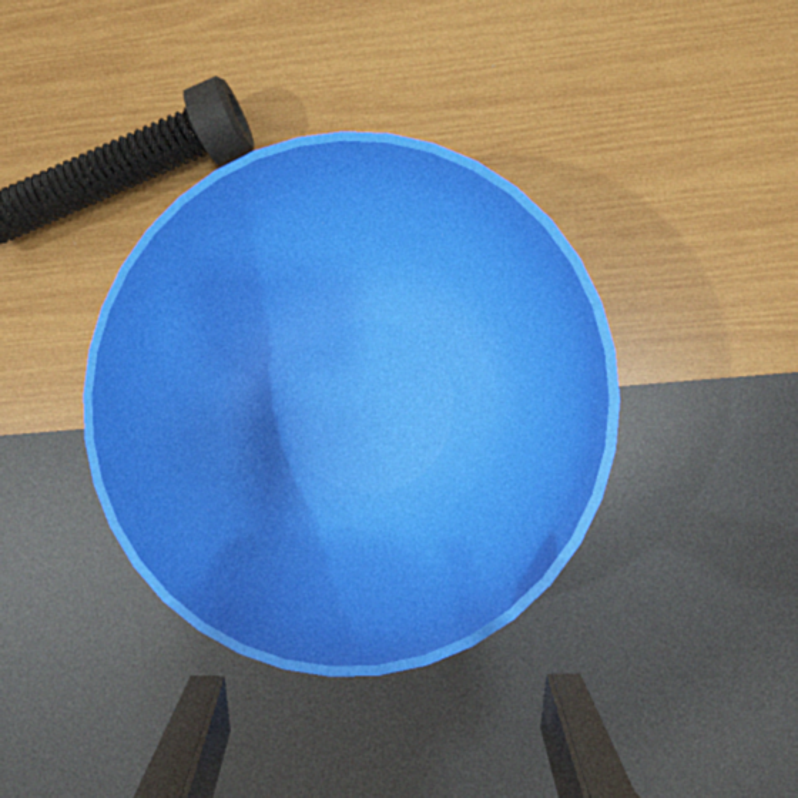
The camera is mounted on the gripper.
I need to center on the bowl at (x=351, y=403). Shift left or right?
left
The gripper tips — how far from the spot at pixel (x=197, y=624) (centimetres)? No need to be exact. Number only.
10
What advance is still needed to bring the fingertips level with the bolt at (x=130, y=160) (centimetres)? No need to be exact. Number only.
18
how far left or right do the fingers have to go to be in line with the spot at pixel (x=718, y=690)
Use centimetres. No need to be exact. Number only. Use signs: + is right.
12
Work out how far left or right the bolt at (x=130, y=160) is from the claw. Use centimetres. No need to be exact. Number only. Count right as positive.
-10
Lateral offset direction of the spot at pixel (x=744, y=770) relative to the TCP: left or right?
right
